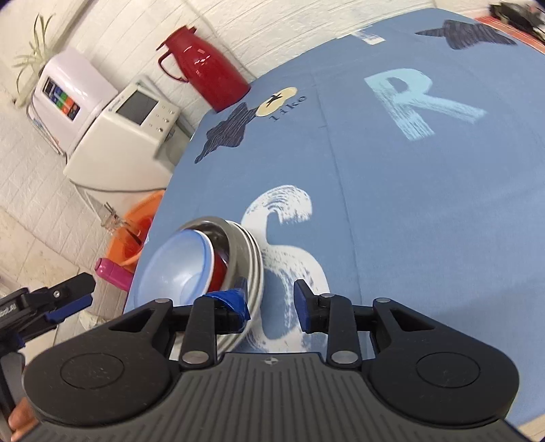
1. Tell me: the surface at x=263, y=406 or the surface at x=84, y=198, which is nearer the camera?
The surface at x=263, y=406.
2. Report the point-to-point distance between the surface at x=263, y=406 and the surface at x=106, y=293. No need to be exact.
About 109 cm.
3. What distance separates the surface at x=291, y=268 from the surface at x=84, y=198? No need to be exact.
About 106 cm.
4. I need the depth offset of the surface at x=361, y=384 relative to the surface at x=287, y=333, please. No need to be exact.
About -17 cm.
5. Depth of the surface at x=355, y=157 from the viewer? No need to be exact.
About 29 cm.
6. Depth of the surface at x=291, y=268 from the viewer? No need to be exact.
About 25 cm.
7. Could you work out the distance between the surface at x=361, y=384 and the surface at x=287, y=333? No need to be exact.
About 18 cm.
